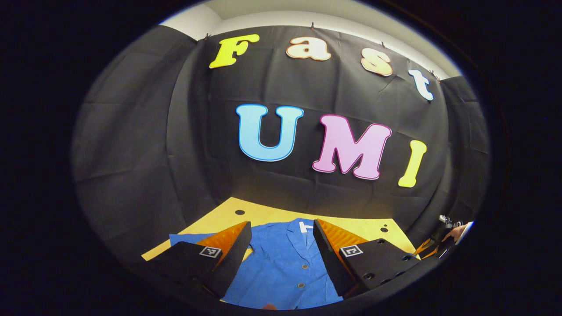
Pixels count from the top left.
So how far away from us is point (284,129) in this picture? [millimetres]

636mm.

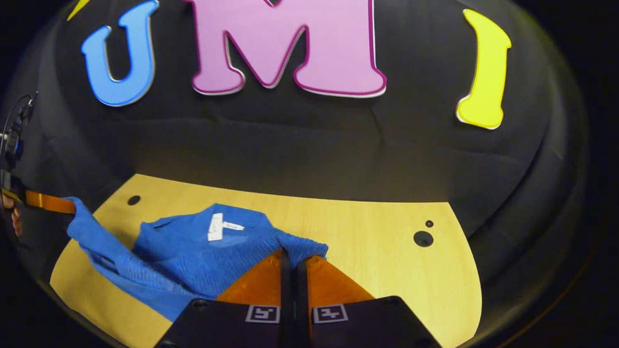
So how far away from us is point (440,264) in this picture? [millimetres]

329mm.

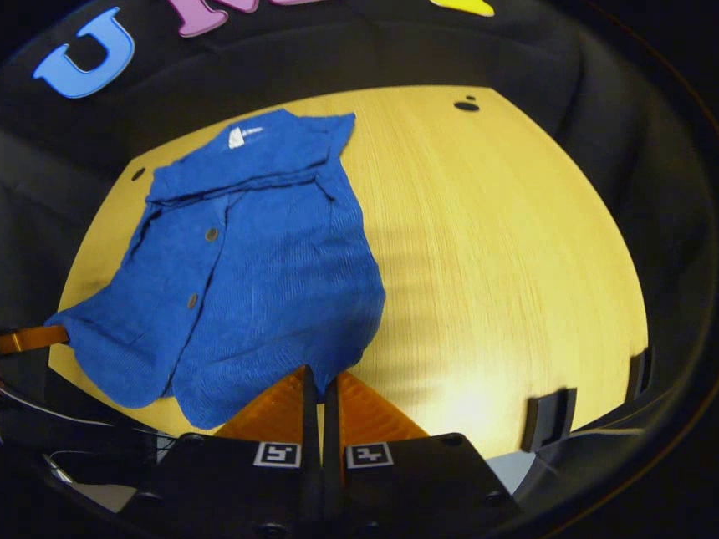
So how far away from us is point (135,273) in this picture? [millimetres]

327mm.

